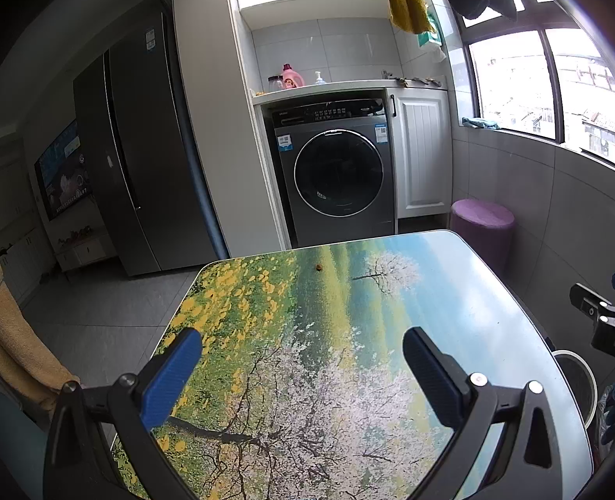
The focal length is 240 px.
Please report the distance between the lens and pixel (117, 145). Answer in centimetres. Format: JSON
Answer:
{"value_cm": 104.6}
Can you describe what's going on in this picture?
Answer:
A two-fingered gripper is held over a table with a printed scene of blossoming trees and yellow leaves, in a grey-tiled room with a dark washing machine, a tall dark fridge and a window.
How far back from the lens is pixel (291, 341), in centimetres? Format: JSON
Answer:
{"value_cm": 30.3}
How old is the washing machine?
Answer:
Can't tell from the photo.
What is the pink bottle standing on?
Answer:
The counter above the washing machine.
i need the depth for the small brown scrap at (317, 267)
Answer in centimetres. Format: JSON
Answer:
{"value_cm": 44.7}
is the table at (443, 292) further away than 20 centimeters from cam
Format: JSON
Answer:
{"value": true}
